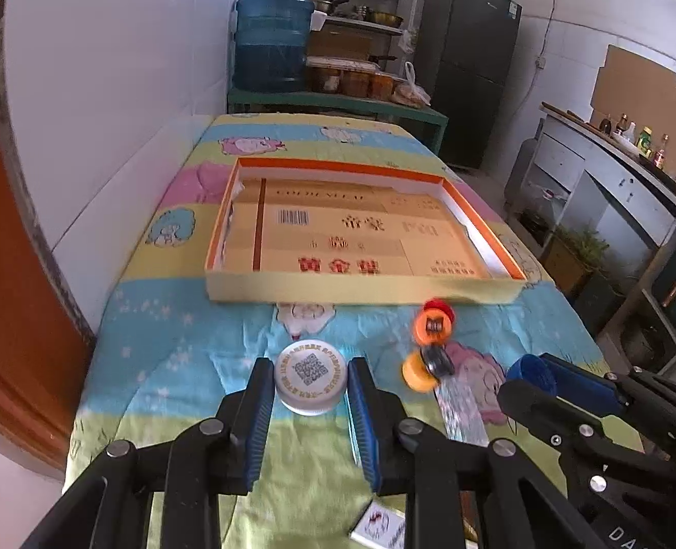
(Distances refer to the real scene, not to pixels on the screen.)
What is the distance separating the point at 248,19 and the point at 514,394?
1142mm

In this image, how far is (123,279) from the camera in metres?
0.23

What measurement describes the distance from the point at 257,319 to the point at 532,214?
65.41 inches

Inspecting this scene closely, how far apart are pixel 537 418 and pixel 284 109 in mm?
1270

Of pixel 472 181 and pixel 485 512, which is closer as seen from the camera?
pixel 485 512

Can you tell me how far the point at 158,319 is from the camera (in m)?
0.21

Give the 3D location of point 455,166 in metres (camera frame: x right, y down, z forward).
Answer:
(0.906, -0.825, 2.182)

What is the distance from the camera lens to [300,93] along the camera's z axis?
36.83 inches

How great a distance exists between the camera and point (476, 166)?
2203 millimetres

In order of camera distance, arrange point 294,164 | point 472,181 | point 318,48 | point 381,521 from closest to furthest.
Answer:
point 381,521, point 294,164, point 318,48, point 472,181

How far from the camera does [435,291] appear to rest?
0.859ft

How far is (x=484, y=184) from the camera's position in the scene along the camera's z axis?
2088mm

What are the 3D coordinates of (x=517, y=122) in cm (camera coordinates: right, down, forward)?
(133.6, -111.3, 183.6)

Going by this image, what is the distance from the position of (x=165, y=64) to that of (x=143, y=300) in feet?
1.05

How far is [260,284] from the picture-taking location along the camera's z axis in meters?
0.23

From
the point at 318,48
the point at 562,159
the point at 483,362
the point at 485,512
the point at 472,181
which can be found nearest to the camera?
the point at 485,512

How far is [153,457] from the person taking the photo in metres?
0.06

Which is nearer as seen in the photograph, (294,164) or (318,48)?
(294,164)

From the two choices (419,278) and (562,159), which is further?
(562,159)

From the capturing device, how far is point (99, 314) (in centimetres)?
20.2

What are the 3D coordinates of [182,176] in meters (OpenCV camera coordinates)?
(-0.217, -0.141, 0.389)

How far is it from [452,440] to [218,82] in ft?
2.97

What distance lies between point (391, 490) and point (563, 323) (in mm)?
339
